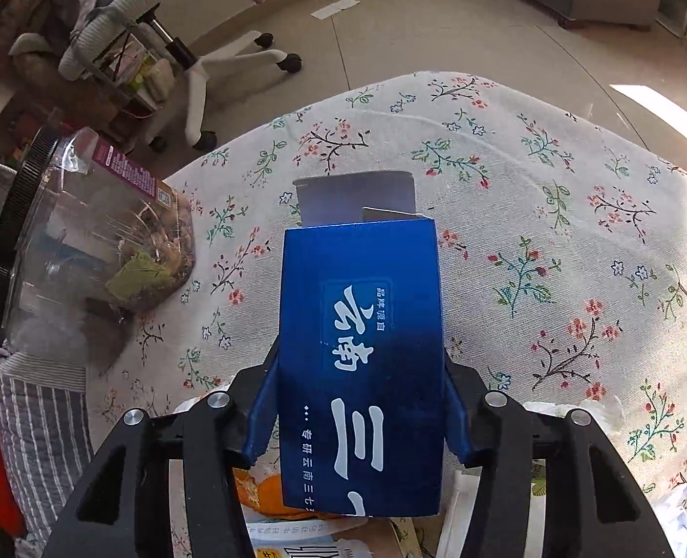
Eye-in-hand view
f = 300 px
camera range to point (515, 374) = 4.8 in
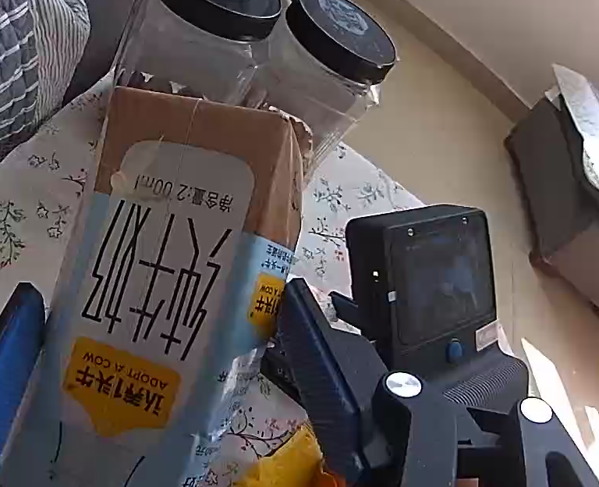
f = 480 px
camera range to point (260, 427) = 12.5 in
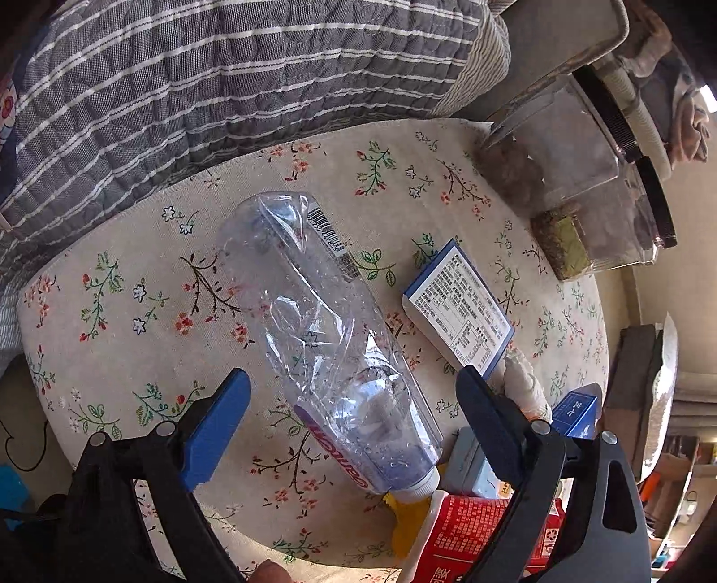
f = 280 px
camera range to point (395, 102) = 7.1 in
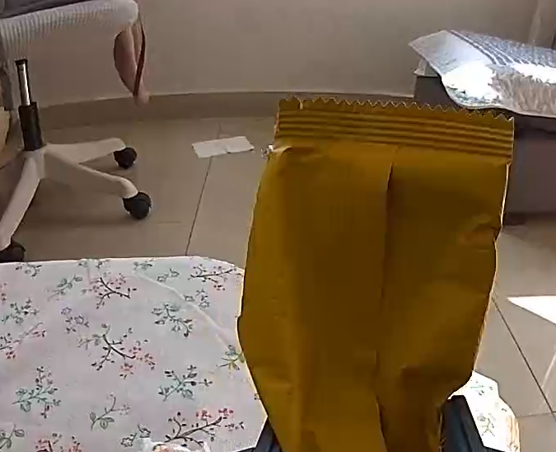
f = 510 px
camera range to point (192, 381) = 15.1 in
